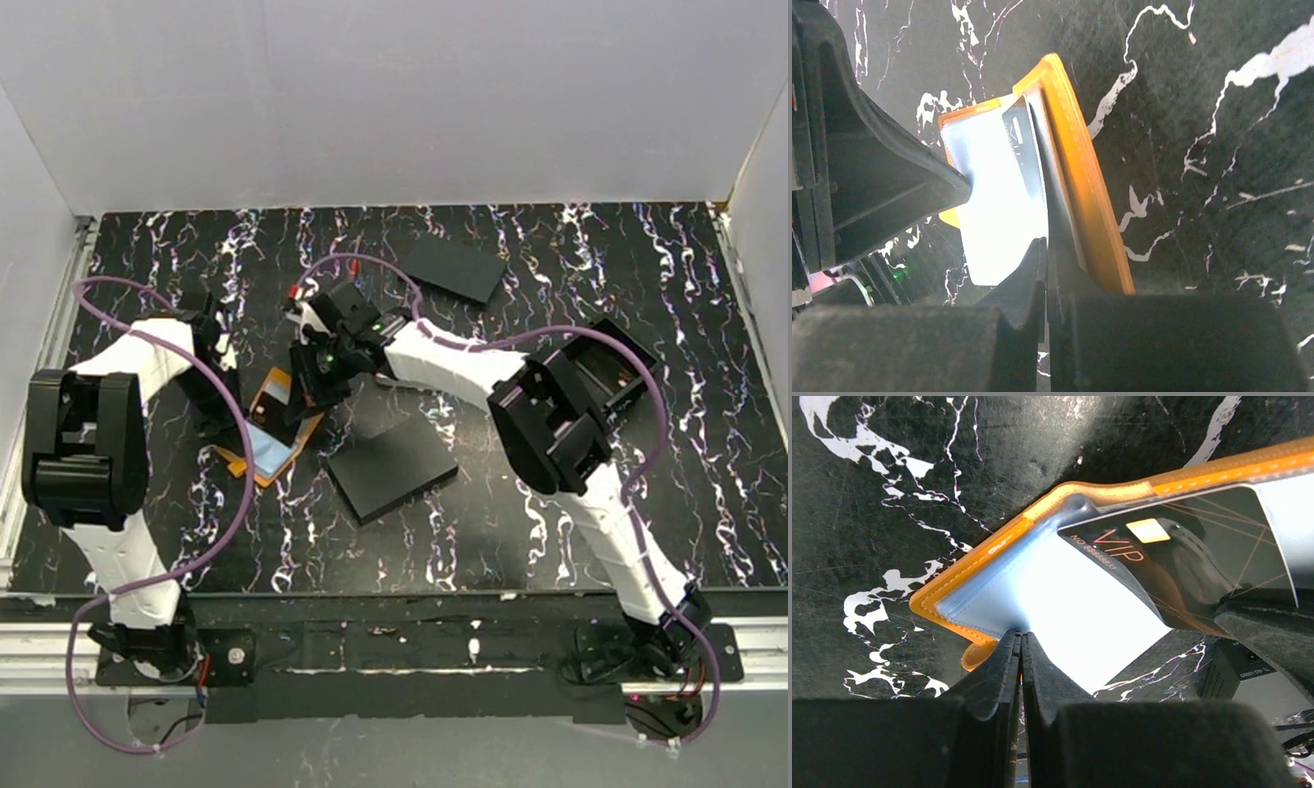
- the table at pixel x=808, y=502 depth value (inches): 3.6
- the card holder at pixel x=973, y=561 depth value (inches): 4.6
- the spot at x=1125, y=597 depth value (inches): 5.6
- the credit card at pixel x=1208, y=551 depth value (inches): 4.1
- the spot at x=839, y=420 depth value (inches): 3.1
- the spot at x=1083, y=609 depth value (inches): 5.6
